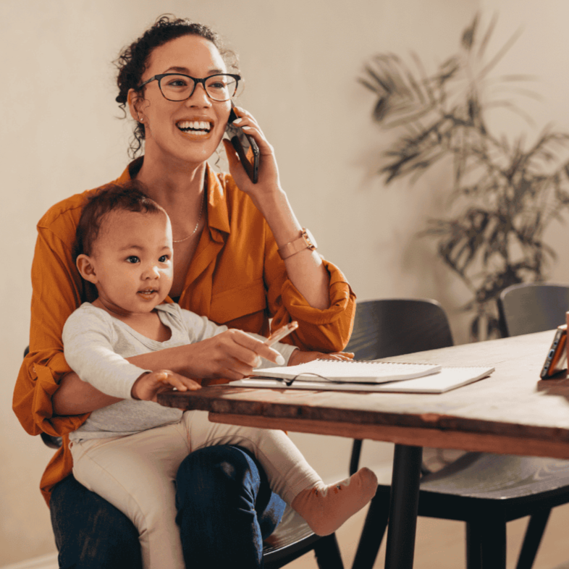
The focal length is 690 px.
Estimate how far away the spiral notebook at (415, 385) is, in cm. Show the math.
Edges: (230, 385), (493, 371)
Actual span ≈ 35.2 cm
Apparent span = √((493 - 230)² + (385 - 371)²) = 263 px
Depth = focal length × actual span / apparent span = 690 × 35.2 / 263 = 92.3 cm
